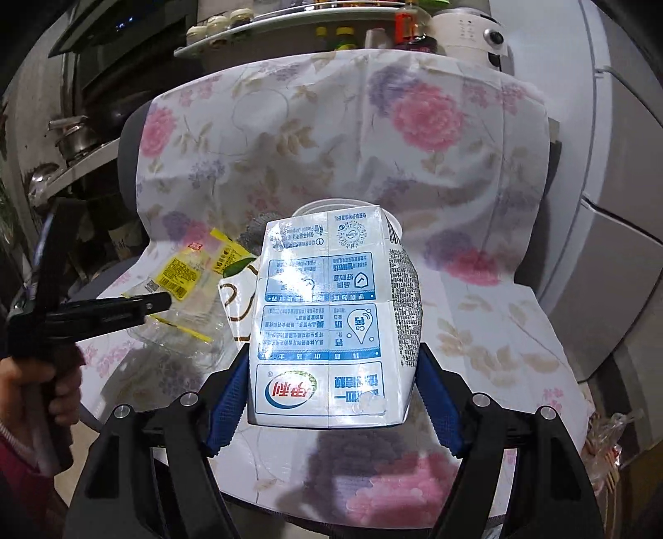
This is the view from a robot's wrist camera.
(1) Is the separation between pixel (217, 112) and the camera under 180 millimetres? (Y/N)
Solution: N
(2) Range to pixel (495, 241) in millimeters? Roughly is fine. Number only.
Solution: 349
(3) Pixel (132, 254) from pixel (416, 460), distance in millimeters? Roughly is fine. Number only.
Solution: 1148
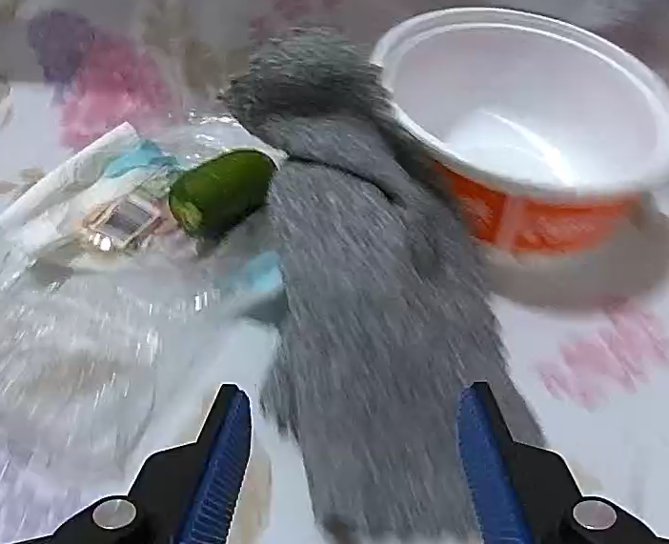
(4) Is the separation between pixel (658, 526) and the camera under 98 millimetres? (Y/N)
Solution: N
(5) Range to pixel (447, 222) in millimeters? Roughly is fine. Number only.
Solution: 224
(6) Pixel (447, 222) from pixel (572, 339), distance in millimeters? Roughly is fine. Number only.
Solution: 76
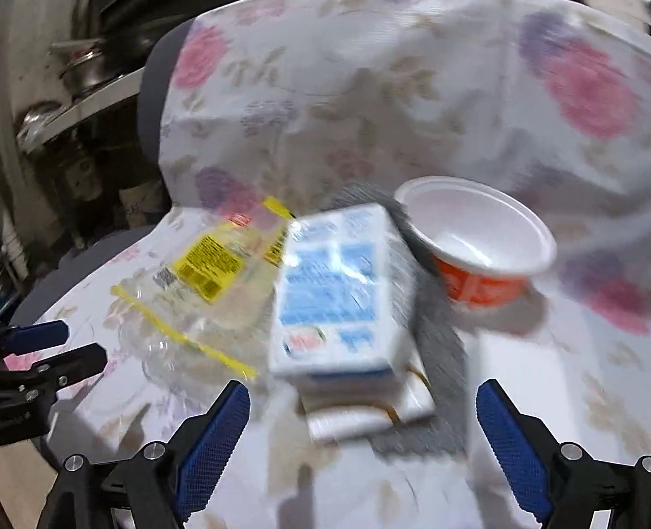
(7) Is the separation between pixel (602, 287) and the camera under 600 millimetres? (Y/N)
Solution: Y
(8) Range to pixel (608, 274) in millimeters? Roughly is fine. Number only.
Solution: 252
(9) Pixel (608, 274) from pixel (432, 220), distance in millimeters? Roughly is fine. Number only.
Solution: 219
